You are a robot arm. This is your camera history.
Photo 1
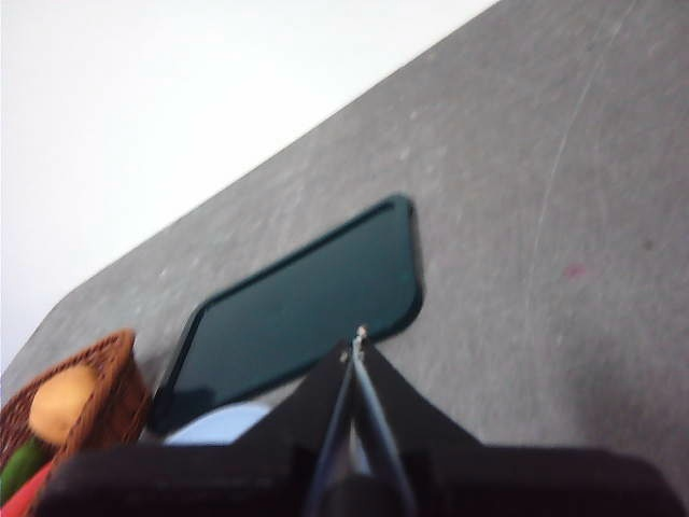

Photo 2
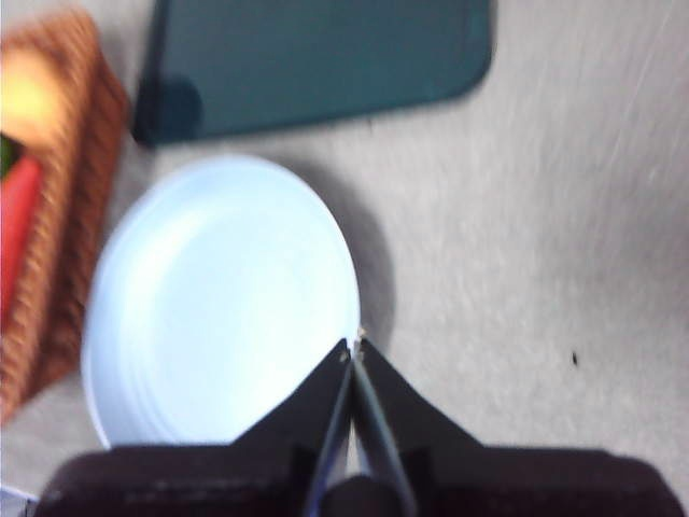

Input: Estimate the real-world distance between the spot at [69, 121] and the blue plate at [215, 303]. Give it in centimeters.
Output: 15.3
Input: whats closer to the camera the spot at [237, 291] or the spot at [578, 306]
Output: spot at [578, 306]
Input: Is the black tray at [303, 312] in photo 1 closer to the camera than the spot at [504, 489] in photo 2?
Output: no
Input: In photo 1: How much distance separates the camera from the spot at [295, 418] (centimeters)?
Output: 8.7
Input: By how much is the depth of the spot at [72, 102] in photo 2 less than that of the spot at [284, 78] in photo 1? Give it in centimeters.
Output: 41.4
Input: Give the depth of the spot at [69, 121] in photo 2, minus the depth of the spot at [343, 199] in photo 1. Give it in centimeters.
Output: -19.2
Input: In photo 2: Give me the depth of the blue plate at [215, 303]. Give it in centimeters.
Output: 30.2
